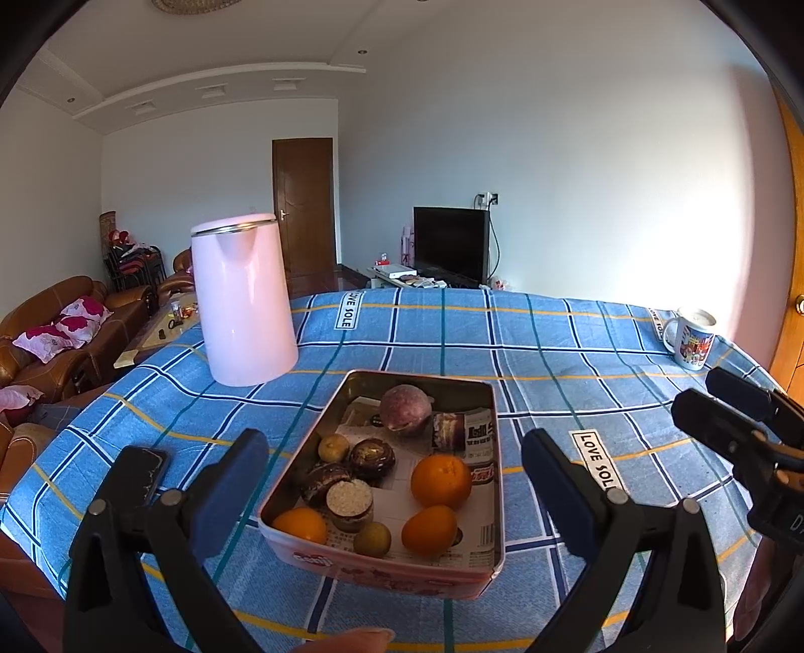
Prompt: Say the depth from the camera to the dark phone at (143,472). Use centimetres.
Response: around 20.2 centimetres

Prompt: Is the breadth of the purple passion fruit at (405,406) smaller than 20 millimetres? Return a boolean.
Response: false

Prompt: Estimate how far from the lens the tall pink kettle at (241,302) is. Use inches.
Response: around 13.3 inches

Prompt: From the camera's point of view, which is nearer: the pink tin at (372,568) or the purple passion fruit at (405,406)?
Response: the pink tin

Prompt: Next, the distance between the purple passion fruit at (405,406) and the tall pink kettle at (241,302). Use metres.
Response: around 0.231 metres

